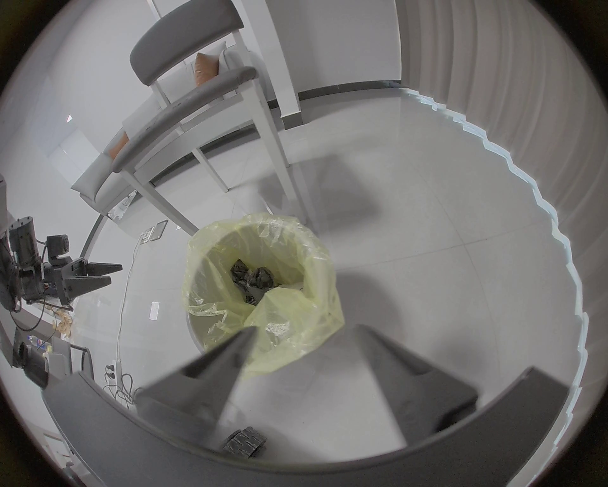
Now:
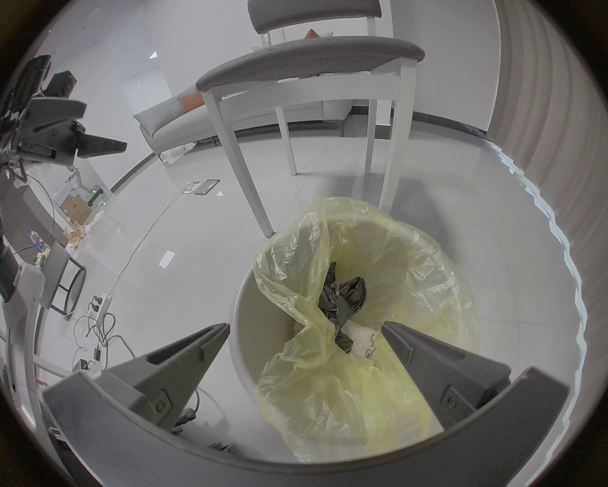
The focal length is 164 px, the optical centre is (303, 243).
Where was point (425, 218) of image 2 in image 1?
[343, 187]
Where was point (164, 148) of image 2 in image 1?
[110, 207]
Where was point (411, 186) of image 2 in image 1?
[327, 163]
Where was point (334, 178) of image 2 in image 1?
[261, 181]
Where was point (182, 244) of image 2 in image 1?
[157, 288]
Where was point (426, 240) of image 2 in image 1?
[288, 222]
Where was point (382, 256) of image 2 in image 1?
[271, 243]
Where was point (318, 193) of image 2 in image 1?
[251, 199]
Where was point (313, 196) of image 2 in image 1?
[245, 205]
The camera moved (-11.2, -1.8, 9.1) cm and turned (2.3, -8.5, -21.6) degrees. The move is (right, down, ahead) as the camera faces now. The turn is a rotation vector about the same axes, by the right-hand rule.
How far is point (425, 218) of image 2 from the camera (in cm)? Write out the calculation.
Match in image 1: (343, 187)
Lens distortion: too large to triangulate
Estimated depth: about 46.9 cm
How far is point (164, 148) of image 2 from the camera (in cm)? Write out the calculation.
Match in image 1: (110, 207)
Lens distortion: too large to triangulate
Estimated depth: about 145.7 cm
